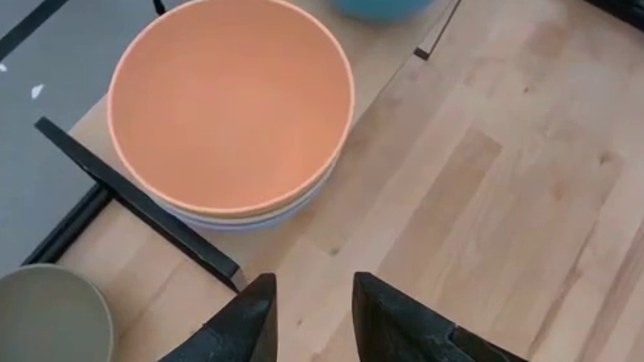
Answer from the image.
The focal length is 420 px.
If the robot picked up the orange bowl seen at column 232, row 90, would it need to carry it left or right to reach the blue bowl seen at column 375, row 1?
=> right
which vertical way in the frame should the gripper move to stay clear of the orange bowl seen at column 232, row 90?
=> down
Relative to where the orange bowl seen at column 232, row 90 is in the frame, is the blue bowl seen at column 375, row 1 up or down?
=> up
